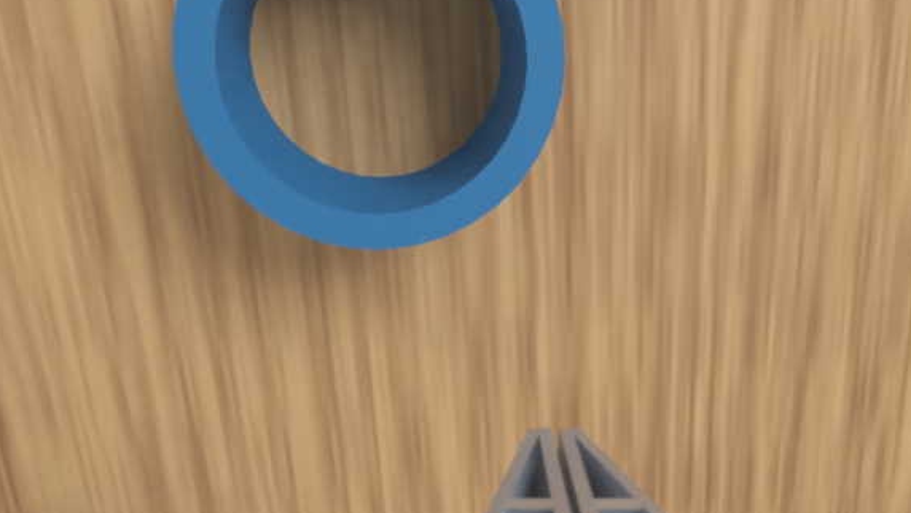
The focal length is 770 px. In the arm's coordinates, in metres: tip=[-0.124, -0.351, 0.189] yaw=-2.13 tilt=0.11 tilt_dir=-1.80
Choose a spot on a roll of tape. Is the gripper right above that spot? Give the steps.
Roll of tape: at (241, 107)
Spot straight below the gripper: (453, 187)
Offset right in the image ≈ -0.059 m
Offset up in the image ≈ 0.029 m
Image right, in the arm's axes = (cos(yaw), sin(yaw)) = (cos(-2.13), sin(-2.13)) = (-0.531, -0.848)
Image up, in the arm's axes = (-sin(yaw), cos(yaw)) = (0.848, -0.531)
Move = offset right × image right + offset up × image up = -0.059 × (-0.531, -0.848) + 0.029 × (0.848, -0.531) = (0.056, 0.035) m
Target = tip + move = (-0.124, -0.351) + (0.056, 0.035) = (-0.068, -0.316) m
Distance to move = √(0.056² + 0.035²) = 0.066 m
Lined up (within 0.02 m)? 0.066 ≥ 0.02, so no
